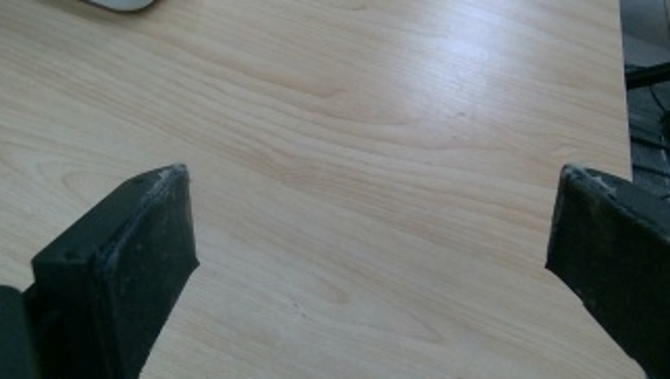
Would you say pixel [246, 88] is behind pixel [569, 267], depth-wise, from the camera's view? Write 1 for yes and 0 for no.
1

In this picture, how far from the camera is pixel [246, 55]? Roughly is fine.
Close to 12 inches.

does pixel [69, 265] exceed 4.8 inches in distance from the camera
Write 1 for yes and 0 for no.
0

